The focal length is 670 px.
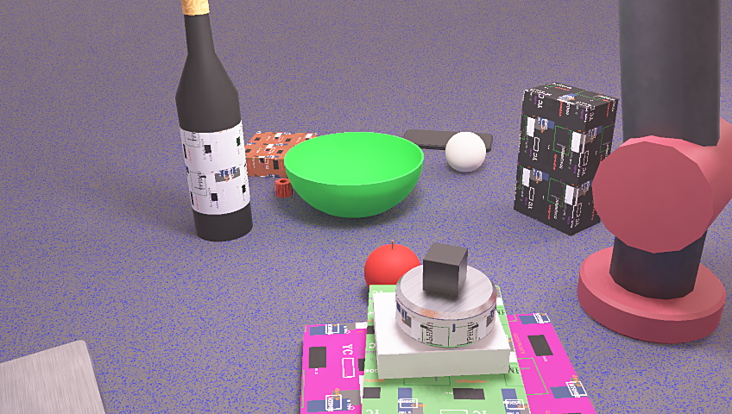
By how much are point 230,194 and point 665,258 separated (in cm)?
50.7

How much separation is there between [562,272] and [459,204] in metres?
0.21

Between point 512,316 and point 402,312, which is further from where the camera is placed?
point 512,316

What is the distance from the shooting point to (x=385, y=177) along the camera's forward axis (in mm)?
999

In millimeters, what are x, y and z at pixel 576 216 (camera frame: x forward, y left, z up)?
(854, -267, -12)

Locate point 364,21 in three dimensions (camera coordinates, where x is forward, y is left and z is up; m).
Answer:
(2.144, 0.004, 0.593)

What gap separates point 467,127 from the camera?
124.0 centimetres

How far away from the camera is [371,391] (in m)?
0.54

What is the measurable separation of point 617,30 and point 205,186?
151.8cm

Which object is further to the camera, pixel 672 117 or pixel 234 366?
pixel 234 366

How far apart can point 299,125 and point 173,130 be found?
0.772 ft

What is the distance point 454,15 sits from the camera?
2188 mm

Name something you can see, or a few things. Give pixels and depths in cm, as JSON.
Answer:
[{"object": "gear", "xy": [283, 188], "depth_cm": 98.1}, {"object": "can", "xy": [444, 310], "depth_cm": 53.3}, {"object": "bowl", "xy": [354, 167], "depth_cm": 101.7}, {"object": "block", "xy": [444, 269], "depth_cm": 54.2}]

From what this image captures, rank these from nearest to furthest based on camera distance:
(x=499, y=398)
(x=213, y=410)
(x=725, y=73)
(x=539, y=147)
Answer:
(x=499, y=398)
(x=213, y=410)
(x=539, y=147)
(x=725, y=73)

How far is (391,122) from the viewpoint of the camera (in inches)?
50.20

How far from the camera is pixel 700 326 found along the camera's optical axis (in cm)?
65.7

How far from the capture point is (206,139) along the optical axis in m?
0.81

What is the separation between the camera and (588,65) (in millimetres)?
1602
